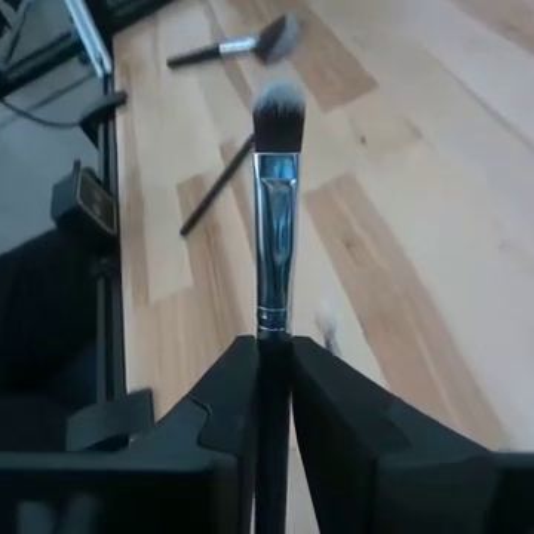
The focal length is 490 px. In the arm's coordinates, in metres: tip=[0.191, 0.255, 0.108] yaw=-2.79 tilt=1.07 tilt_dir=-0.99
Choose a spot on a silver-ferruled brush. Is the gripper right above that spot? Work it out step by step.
Silver-ferruled brush: pixel (276, 193)
Going straight down, the gripper lands at: (274, 352)
Gap right in the picture ≈ 0.011 m
Gap up in the picture ≈ 0.017 m
Picture right, in the arm's axes = (cos(yaw), sin(yaw)) = (cos(-2.79), sin(-2.79)) = (-0.939, -0.344)
Picture up, in the arm's axes = (-sin(yaw), cos(yaw)) = (0.344, -0.939)
Move = gap right · picture right + gap up · picture up = 0.011 · (-0.939, -0.344) + 0.017 · (0.344, -0.939) = (-0.004, -0.020) m
Goal = tip + move = (0.191, 0.255) + (-0.004, -0.020) = (0.187, 0.235) m
Distance to move = √((-0.004)² + (-0.020)²) = 0.02040 m
Lined up (within 0.02 m)? 0.02040 ≥ 0.02, so no
